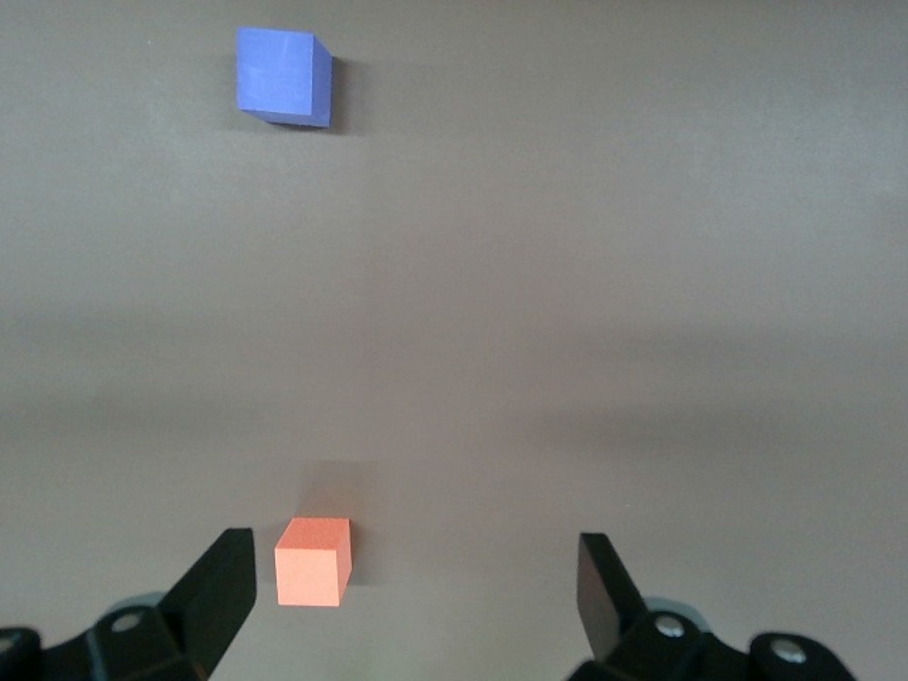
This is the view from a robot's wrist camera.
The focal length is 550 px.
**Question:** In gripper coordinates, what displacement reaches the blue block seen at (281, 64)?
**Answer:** 124 millimetres left, 245 millimetres up, 293 millimetres forward

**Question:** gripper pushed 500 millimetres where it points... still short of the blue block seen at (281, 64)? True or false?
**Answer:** False

